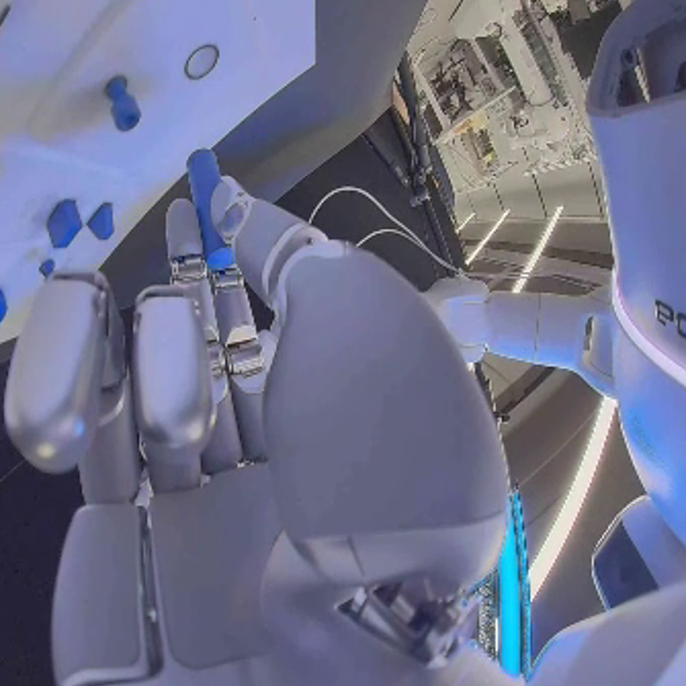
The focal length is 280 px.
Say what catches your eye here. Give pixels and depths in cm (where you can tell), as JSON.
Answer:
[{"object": "thin blue pin", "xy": [203, 193]}, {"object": "short upright blue peg", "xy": [121, 103], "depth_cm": 7.5}]

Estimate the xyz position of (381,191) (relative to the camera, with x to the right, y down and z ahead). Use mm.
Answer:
(105, -299, 649)

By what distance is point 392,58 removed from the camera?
0.289 meters

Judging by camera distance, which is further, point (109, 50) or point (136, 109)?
point (136, 109)

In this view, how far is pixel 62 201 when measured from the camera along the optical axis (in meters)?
0.099

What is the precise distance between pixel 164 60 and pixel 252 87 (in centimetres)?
9.4

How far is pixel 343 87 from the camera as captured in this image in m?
0.282

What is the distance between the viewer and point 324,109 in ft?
1.007

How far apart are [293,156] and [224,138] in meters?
0.218

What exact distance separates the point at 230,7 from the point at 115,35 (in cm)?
6.2

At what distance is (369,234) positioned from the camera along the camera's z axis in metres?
0.650

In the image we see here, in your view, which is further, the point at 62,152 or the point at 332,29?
the point at 332,29

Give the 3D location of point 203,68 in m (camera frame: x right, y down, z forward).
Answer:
(-0.075, -0.125, 0.110)

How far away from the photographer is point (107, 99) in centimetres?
7.6

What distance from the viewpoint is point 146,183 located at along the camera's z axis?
0.166 metres

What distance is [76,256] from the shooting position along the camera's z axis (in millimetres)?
163

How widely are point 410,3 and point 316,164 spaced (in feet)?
1.267

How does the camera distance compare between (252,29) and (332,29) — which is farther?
(332,29)
